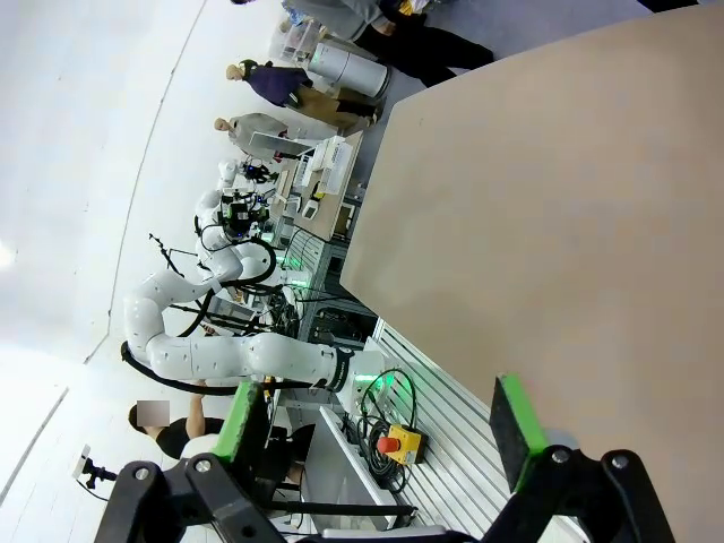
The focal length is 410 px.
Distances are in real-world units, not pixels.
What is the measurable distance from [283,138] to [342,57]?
1062 millimetres

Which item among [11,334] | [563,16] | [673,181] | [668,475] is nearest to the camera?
[668,475]

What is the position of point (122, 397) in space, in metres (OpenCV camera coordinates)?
(-2.409, 1.184, 3.475)

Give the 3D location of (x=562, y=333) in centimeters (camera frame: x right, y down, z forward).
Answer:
(24.6, 6.7, 46.2)

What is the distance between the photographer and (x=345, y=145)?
2.073 m

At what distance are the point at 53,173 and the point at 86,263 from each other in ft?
3.697

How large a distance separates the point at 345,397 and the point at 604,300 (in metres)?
0.842

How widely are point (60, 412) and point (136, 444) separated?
0.852 metres

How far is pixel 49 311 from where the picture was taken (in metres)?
3.921

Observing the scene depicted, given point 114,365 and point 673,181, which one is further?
point 114,365

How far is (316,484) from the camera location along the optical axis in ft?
4.166

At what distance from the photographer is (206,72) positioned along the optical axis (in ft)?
12.736

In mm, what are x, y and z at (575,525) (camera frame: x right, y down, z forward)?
(315, 367, 472)

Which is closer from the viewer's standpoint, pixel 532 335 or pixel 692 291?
pixel 692 291

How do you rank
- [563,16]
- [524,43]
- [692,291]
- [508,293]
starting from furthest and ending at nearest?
[524,43] > [563,16] > [508,293] > [692,291]

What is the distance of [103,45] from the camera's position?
11.024ft

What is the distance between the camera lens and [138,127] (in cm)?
380.6

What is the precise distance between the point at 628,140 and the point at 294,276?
2.257 meters

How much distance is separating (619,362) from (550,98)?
0.420 m

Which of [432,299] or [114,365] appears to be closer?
[432,299]

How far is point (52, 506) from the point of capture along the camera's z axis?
179.8 centimetres

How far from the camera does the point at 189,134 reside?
13.219ft

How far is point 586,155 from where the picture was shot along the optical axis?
477mm
